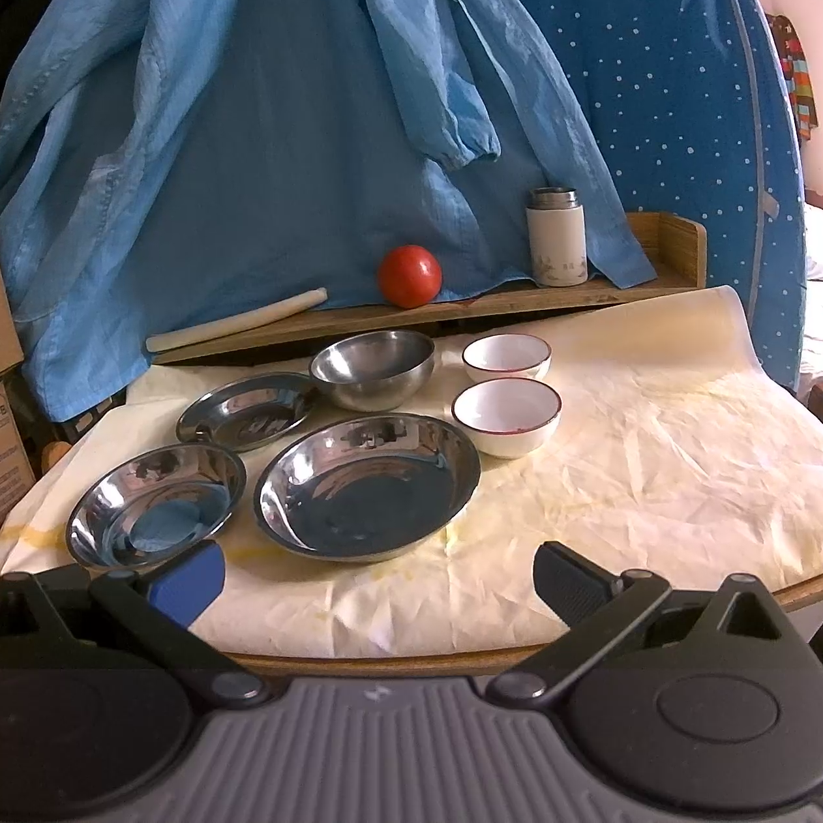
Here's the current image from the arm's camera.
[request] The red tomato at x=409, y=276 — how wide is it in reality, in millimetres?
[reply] ~71 mm.
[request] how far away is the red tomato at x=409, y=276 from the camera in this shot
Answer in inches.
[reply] ~19.5 in.
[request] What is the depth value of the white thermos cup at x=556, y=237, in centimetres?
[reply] ~47.2 cm.
